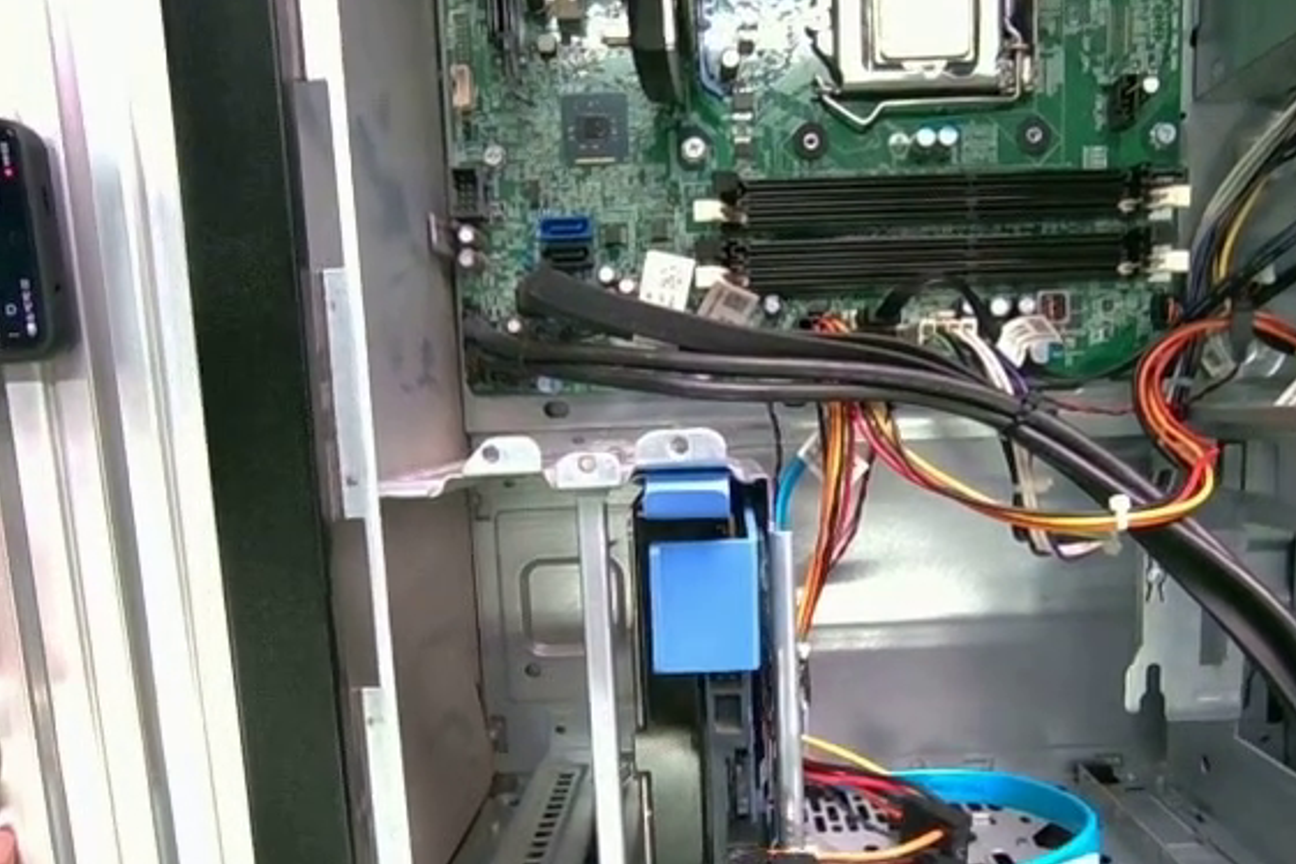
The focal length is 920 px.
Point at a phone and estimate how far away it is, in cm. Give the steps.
Position in the image: (24, 287)
Opposite edges: (26, 128), (26, 359)
Span in pixels = 359 - 128 = 231 px
Actual span: about 7.7 cm
Depth = focal length * actual span / span in pixels = 920 * 7.7 / 231 = 30.7 cm
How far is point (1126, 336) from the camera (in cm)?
31.4
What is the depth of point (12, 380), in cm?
32.6
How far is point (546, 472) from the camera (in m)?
0.177
